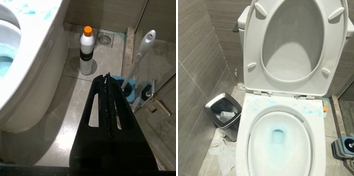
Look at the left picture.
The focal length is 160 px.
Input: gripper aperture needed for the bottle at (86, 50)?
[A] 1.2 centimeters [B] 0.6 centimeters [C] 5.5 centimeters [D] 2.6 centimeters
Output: C
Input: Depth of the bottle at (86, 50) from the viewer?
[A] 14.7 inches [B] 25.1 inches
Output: B
